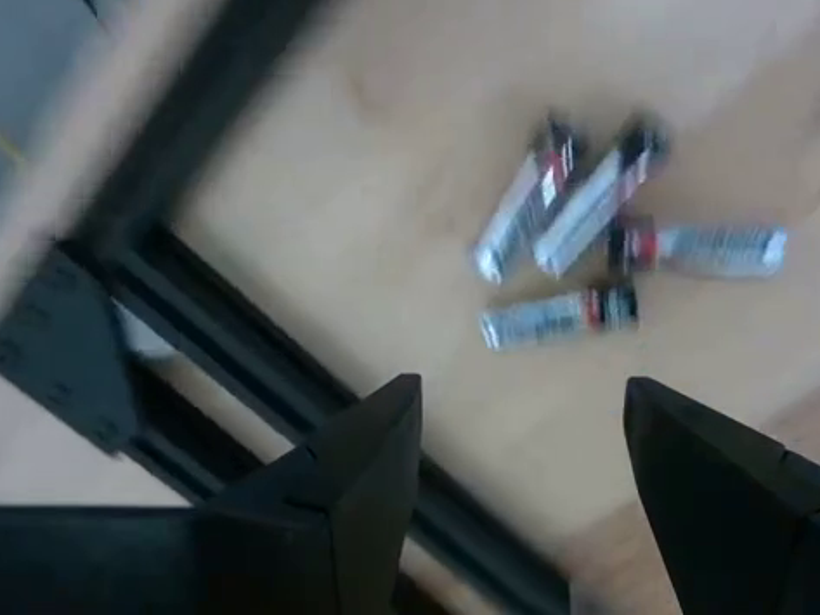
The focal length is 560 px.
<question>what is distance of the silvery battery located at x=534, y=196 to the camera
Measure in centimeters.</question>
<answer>Somewhere near 16.1 centimeters.</answer>
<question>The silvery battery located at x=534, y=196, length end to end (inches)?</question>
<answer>Maybe 2.0 inches.</answer>
